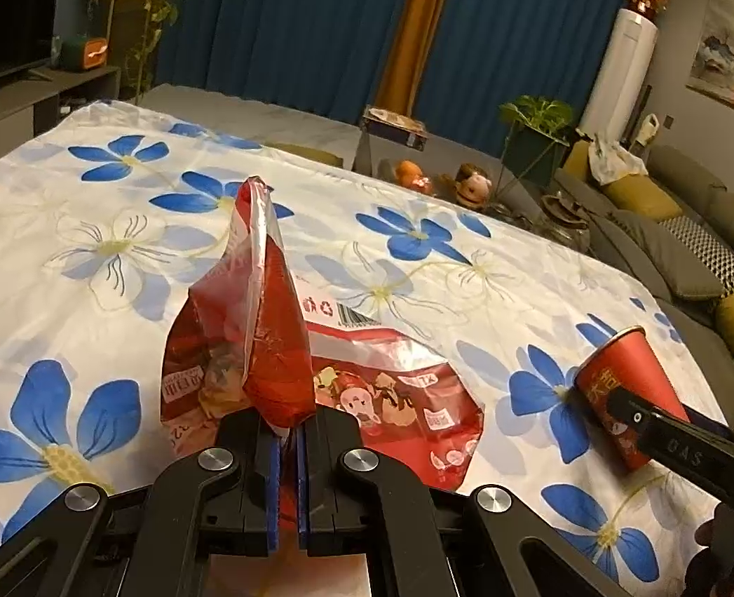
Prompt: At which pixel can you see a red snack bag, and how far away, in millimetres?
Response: x=252, y=331, 90 mm

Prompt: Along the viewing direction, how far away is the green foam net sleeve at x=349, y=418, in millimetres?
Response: no green foam net sleeve in view

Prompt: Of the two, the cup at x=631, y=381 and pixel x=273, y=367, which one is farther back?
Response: cup at x=631, y=381

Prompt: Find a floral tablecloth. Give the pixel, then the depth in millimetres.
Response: x=14, y=275, 186 mm

